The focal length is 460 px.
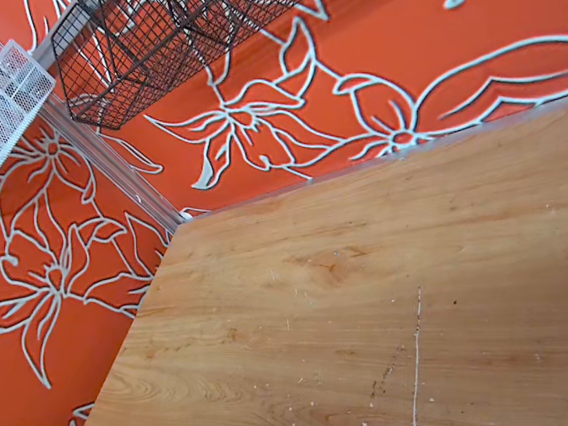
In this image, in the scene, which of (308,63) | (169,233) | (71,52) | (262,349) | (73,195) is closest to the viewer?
(262,349)

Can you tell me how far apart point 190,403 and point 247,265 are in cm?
21.3

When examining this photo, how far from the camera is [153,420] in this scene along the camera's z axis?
24.27 inches

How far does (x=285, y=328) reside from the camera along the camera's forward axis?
1.903ft

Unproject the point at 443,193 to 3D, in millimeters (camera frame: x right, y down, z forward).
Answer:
(168, -17, 569)

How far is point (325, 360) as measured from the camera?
1.680 feet

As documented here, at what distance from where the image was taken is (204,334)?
67.1 centimetres

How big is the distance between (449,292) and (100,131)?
0.668 metres

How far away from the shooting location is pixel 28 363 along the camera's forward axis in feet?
2.303

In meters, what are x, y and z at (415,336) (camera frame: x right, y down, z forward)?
(0.120, 0.113, 0.470)

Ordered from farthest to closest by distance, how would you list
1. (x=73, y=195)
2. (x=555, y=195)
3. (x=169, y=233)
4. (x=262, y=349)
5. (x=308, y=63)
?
1. (x=169, y=233)
2. (x=73, y=195)
3. (x=308, y=63)
4. (x=262, y=349)
5. (x=555, y=195)

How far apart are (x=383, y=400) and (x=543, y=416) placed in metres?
0.122

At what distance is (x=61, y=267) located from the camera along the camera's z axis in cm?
78.4

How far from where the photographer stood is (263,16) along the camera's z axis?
0.582 metres

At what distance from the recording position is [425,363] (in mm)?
445

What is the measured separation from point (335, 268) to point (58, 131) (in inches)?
22.96

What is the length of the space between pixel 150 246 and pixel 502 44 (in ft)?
2.213

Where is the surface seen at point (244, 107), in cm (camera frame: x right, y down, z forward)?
(-6.6, -14.6, 71.3)

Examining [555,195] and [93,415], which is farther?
[93,415]

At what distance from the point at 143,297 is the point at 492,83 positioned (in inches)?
26.31

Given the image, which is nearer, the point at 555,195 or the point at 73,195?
the point at 555,195

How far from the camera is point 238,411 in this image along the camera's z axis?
1.761 feet

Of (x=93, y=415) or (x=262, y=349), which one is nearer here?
(x=262, y=349)
